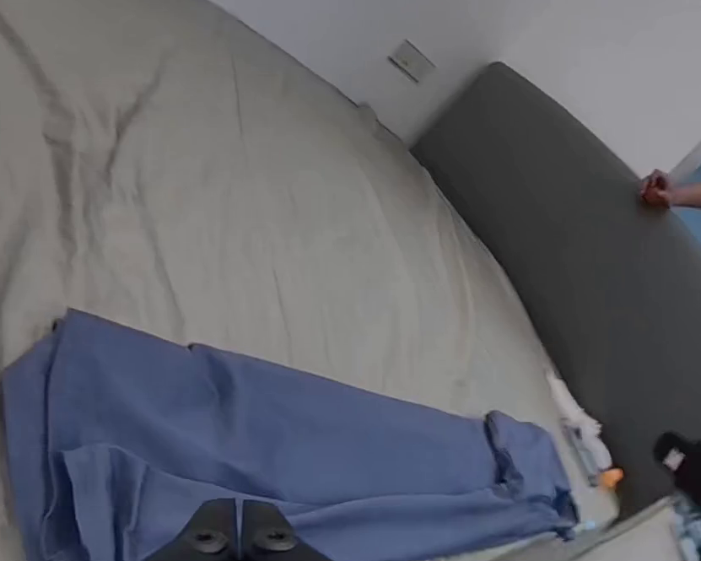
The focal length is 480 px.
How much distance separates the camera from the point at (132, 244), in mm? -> Around 340 millimetres.
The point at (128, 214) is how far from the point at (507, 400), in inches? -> ~25.3 inches
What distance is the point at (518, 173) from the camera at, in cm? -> I'd say 147.8 centimetres.
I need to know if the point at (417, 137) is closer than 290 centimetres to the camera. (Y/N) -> Y.
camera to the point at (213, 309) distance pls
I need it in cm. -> It's about 36.4 centimetres away.
